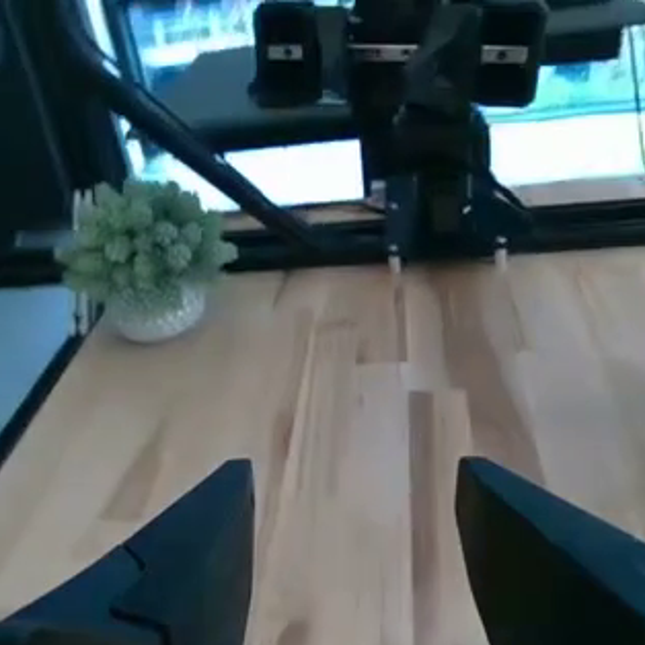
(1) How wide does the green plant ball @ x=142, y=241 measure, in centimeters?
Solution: 12.0 centimeters
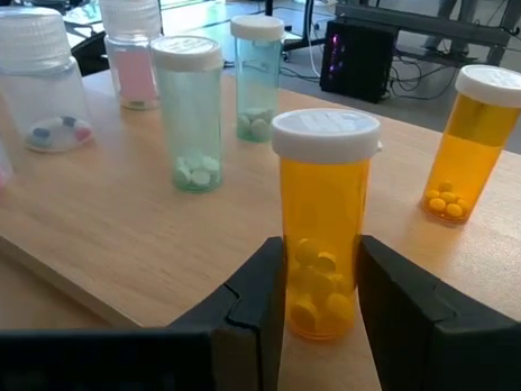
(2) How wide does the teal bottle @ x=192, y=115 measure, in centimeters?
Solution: 2.5 centimeters
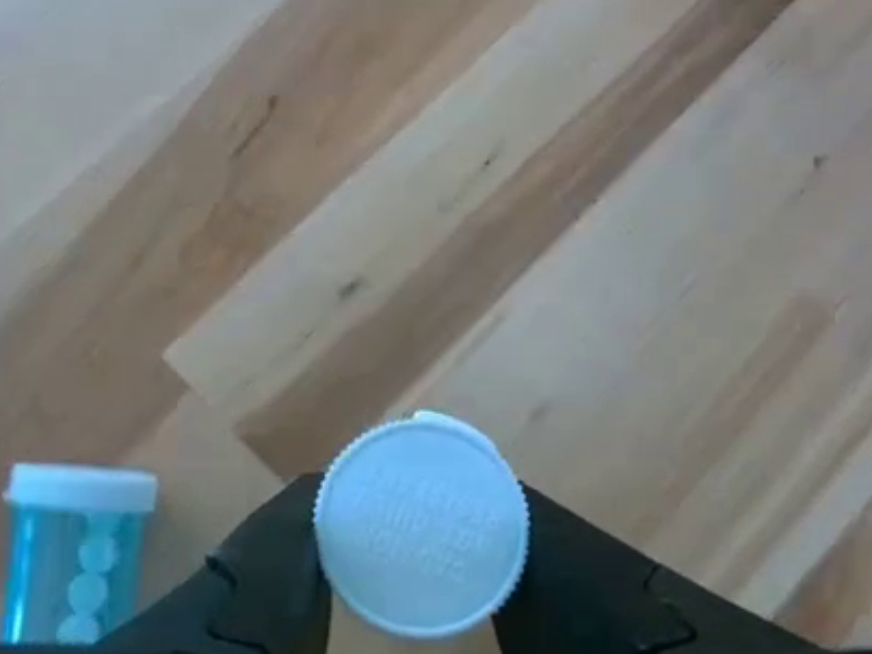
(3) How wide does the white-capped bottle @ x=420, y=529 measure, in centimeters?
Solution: 2.5 centimeters
